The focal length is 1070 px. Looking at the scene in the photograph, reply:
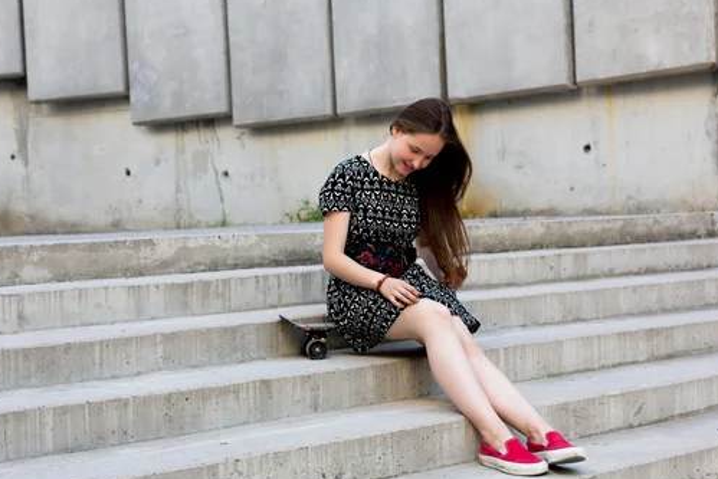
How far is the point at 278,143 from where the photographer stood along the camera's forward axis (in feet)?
29.4

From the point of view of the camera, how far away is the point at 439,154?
391 cm

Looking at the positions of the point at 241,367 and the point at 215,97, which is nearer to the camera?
the point at 241,367

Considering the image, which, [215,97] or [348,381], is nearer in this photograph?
[348,381]

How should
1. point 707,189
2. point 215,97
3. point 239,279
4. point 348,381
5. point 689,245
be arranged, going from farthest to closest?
point 215,97, point 707,189, point 689,245, point 239,279, point 348,381

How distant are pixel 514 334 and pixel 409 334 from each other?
34.4 inches

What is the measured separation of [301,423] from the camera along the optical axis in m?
3.43

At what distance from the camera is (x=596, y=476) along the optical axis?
3.29m

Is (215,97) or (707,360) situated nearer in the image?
(707,360)

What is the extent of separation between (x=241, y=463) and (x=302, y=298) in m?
1.57

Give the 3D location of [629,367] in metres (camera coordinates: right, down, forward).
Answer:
(1.11, 0.53, 4.37)

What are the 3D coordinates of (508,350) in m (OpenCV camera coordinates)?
(0.57, 0.42, 4.07)

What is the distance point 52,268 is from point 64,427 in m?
1.41

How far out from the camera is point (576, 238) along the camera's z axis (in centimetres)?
587

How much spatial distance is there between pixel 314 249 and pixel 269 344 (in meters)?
1.07

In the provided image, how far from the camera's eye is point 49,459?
120 inches

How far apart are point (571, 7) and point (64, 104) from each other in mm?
4751

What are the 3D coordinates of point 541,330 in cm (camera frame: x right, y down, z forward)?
(78, 39, 455)

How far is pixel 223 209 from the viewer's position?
9.16 metres

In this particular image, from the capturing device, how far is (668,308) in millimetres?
5072

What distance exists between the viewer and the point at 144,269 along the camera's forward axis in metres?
4.61

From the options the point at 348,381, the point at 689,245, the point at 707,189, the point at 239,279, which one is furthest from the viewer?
the point at 707,189

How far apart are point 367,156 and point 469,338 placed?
82 centimetres
